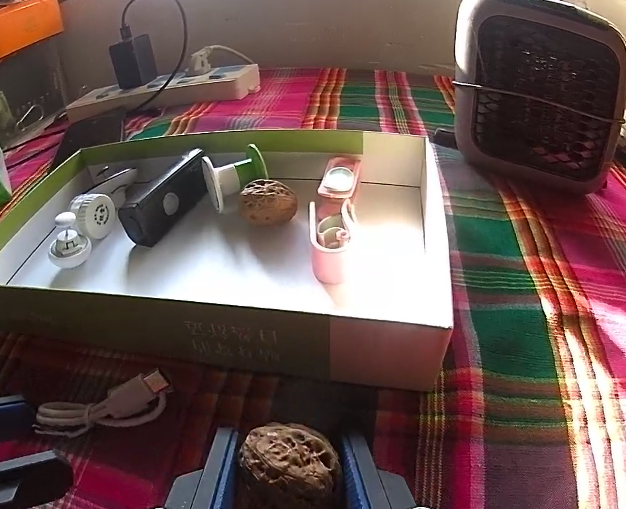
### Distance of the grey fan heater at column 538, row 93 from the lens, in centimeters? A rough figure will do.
Around 21 centimeters.

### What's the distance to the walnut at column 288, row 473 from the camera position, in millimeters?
Around 92 millimeters.

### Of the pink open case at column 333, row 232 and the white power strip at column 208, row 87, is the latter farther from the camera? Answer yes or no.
Yes.

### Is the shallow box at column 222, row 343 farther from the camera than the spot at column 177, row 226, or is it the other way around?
The spot at column 177, row 226.

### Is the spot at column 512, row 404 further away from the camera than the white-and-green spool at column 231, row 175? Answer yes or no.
No.

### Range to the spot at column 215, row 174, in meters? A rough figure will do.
Around 0.21 meters.

